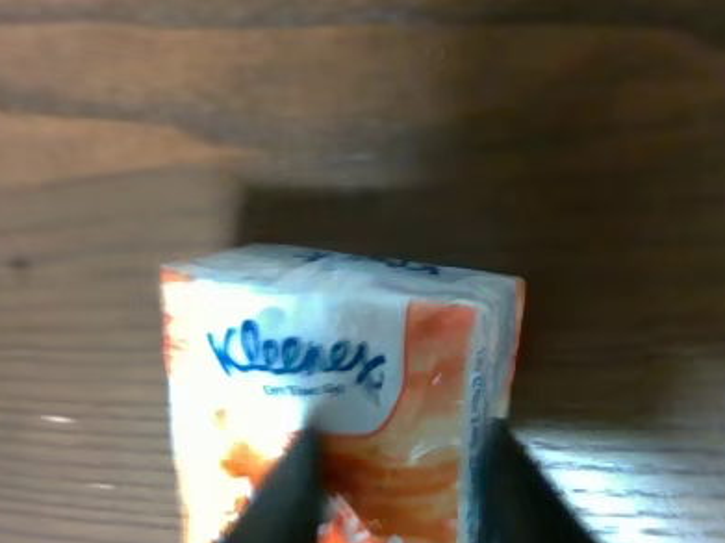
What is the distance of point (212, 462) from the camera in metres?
0.092

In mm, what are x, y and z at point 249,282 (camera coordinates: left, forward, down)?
(16, 87, 2)

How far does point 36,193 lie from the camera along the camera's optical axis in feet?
0.414

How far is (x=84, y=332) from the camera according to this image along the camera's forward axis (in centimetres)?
13.0

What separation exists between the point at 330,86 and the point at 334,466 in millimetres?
61

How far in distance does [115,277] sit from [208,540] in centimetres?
5.6

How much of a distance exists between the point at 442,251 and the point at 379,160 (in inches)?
0.74

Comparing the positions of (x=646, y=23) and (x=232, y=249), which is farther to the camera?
(x=232, y=249)

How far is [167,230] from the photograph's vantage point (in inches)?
4.64

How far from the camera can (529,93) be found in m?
0.092

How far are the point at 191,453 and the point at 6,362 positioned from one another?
70 mm

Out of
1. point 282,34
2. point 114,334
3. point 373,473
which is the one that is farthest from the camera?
point 114,334

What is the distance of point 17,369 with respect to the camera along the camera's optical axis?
0.138 meters

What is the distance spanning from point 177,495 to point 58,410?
0.033 metres

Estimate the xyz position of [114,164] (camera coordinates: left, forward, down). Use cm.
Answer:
(4.8, 11.9, -2.1)

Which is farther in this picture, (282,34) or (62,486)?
(62,486)

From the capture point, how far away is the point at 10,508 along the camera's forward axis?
0.485 ft

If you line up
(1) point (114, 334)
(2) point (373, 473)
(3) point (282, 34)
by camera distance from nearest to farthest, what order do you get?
1. (2) point (373, 473)
2. (3) point (282, 34)
3. (1) point (114, 334)

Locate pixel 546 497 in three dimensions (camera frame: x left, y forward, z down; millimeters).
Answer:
(-21, 68, 26)

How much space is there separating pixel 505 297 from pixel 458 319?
0.015 meters

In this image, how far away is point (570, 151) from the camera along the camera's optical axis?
0.091m

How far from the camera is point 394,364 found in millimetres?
78

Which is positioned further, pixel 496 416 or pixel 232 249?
pixel 232 249
